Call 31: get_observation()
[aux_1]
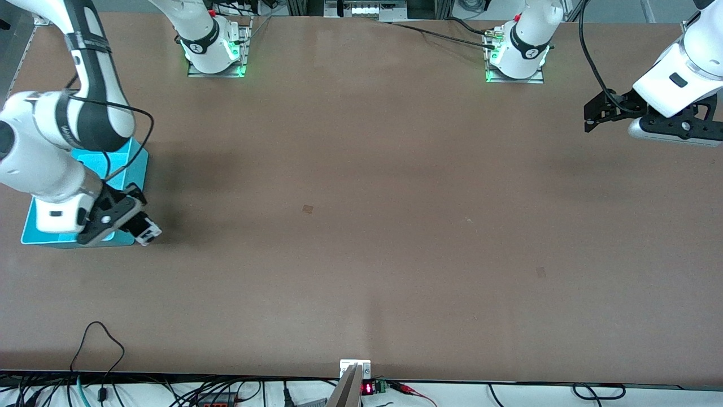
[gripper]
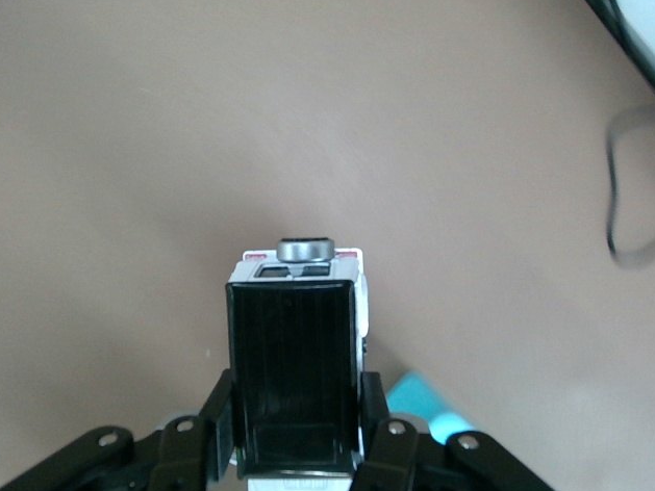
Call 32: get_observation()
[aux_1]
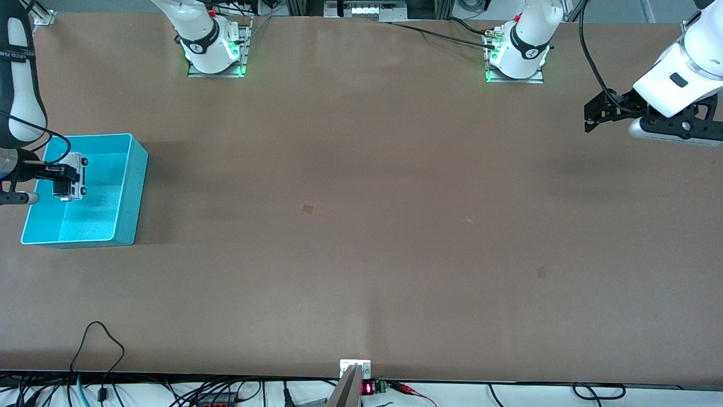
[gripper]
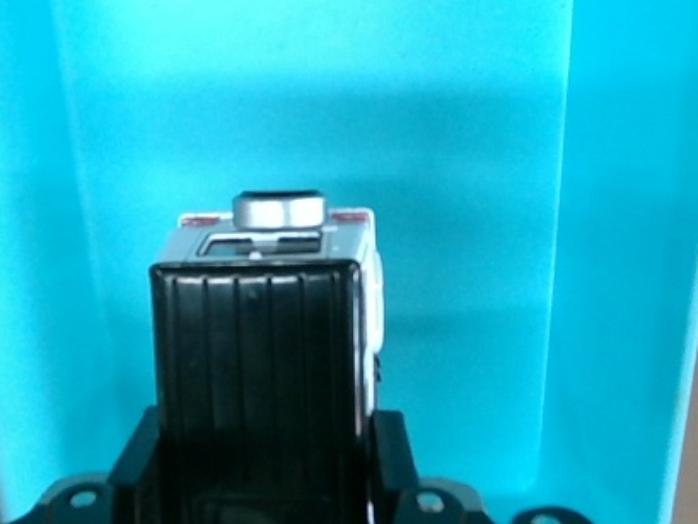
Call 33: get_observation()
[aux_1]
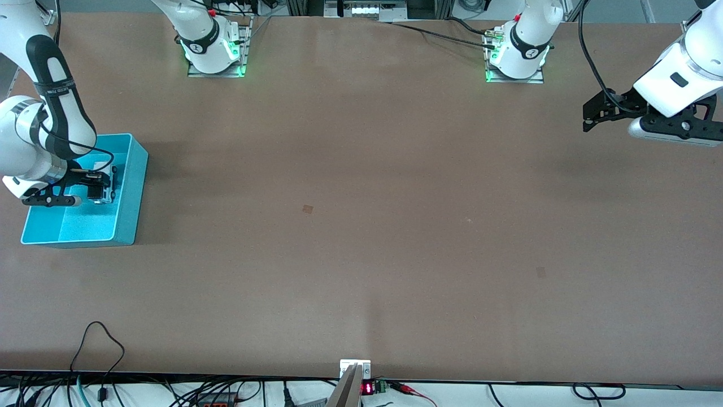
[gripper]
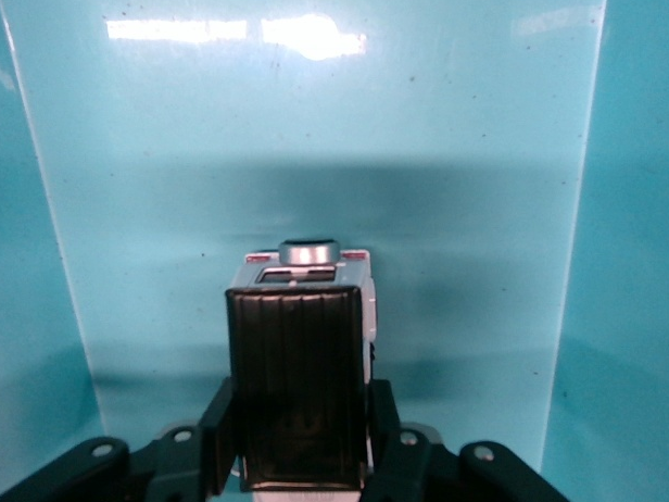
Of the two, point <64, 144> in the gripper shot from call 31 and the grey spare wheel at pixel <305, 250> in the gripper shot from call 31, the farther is point <64, 144> in the gripper shot from call 31.
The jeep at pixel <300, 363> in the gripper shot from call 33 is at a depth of 13 cm.
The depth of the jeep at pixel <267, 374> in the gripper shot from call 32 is 13 cm.
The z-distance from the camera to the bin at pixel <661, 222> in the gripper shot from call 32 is 24 cm.
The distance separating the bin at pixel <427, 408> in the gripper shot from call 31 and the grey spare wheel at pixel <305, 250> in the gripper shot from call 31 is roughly 21 cm.
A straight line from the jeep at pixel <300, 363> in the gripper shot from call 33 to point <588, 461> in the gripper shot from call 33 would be 15 cm long.
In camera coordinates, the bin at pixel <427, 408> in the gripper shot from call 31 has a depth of 30 cm.
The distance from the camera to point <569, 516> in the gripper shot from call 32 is 11 cm.
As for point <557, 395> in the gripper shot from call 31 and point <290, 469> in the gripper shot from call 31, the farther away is point <557, 395> in the gripper shot from call 31.
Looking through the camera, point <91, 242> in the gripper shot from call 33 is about 17 cm away.
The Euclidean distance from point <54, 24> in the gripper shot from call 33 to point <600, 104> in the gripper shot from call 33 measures 21 cm.
